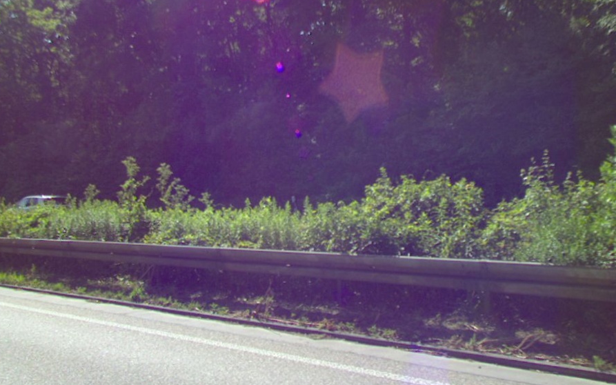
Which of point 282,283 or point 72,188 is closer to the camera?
point 282,283

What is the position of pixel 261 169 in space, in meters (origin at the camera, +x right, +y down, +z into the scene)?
(-2.24, -1.07, 32.85)

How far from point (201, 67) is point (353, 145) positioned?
17403 millimetres

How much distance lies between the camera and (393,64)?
37606 millimetres

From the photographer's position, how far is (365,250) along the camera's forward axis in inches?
315

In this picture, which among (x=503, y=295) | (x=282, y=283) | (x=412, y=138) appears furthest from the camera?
(x=412, y=138)

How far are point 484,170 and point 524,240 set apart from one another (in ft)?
58.4

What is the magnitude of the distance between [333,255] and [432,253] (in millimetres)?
1214

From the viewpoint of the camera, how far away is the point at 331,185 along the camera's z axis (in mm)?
30786

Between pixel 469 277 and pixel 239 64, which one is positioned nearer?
pixel 469 277

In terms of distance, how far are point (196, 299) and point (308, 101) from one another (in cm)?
2685

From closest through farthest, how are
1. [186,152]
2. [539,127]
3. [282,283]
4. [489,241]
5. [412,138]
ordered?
[489,241] → [282,283] → [539,127] → [412,138] → [186,152]

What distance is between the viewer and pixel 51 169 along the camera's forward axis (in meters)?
46.0

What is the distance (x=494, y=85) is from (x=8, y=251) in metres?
18.0

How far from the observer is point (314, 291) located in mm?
9058

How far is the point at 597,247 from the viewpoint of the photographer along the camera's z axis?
251 inches

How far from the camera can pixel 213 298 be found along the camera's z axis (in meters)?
9.59

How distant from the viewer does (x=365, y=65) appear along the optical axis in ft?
116

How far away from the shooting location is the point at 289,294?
363 inches

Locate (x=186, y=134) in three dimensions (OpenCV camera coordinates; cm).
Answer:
(-635, -297, 3604)

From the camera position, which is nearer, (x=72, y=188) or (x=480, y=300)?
(x=480, y=300)

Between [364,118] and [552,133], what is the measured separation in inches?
307

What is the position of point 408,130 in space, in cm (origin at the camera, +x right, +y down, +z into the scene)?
(408, -246, 2790)
